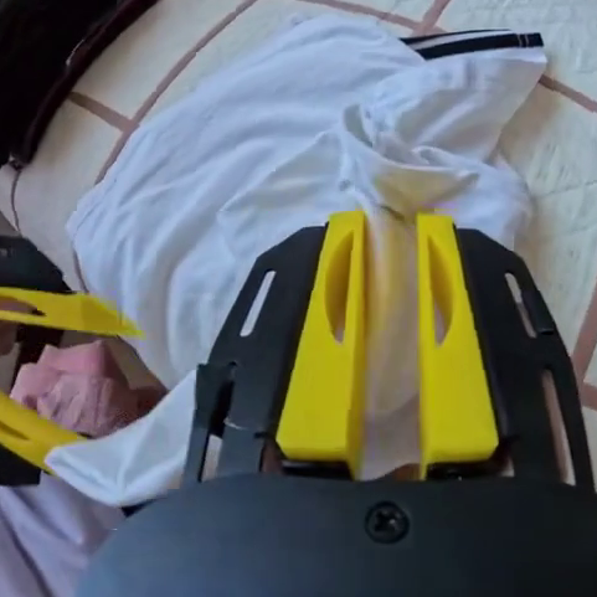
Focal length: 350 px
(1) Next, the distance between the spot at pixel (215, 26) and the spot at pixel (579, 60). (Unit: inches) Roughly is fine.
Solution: 14 inches
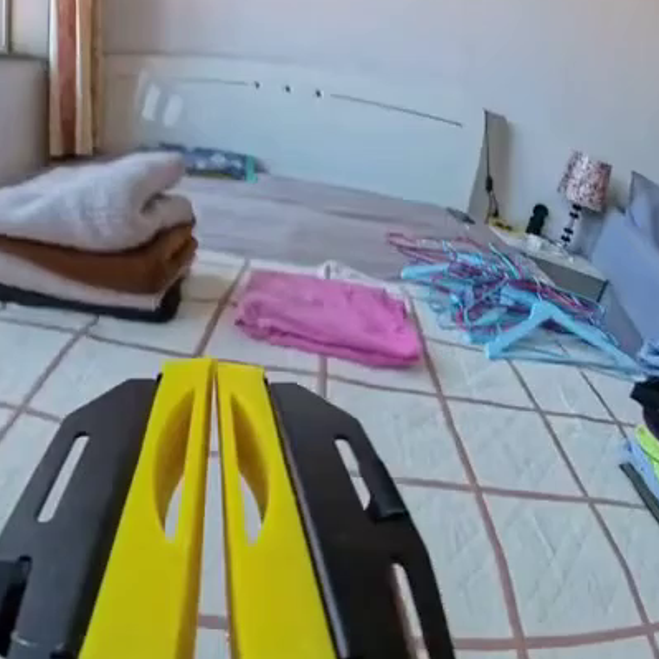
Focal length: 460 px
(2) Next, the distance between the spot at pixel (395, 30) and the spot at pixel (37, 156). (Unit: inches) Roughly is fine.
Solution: 74 inches
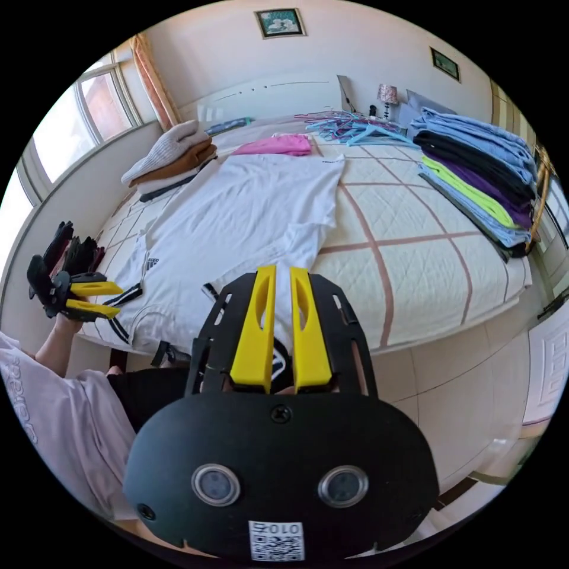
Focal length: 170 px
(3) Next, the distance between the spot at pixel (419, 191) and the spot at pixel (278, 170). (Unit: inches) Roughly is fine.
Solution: 17 inches
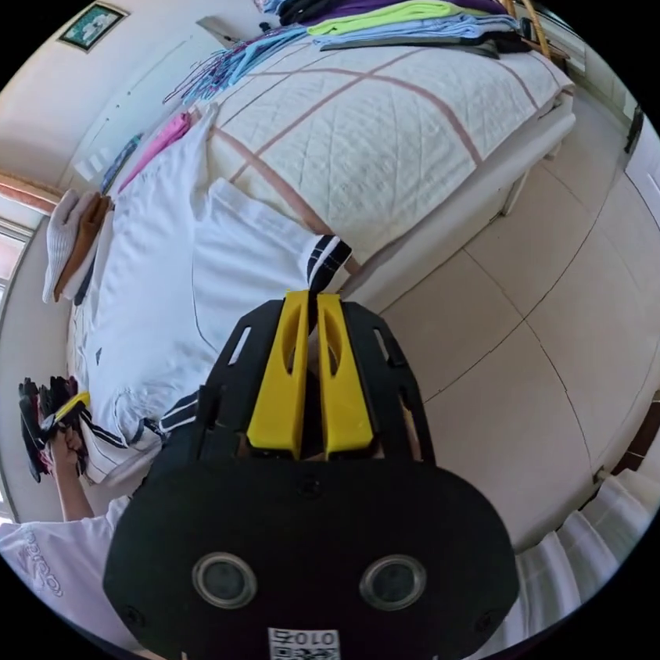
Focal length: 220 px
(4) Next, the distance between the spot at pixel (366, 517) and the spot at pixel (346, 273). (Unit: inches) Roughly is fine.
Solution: 9 inches
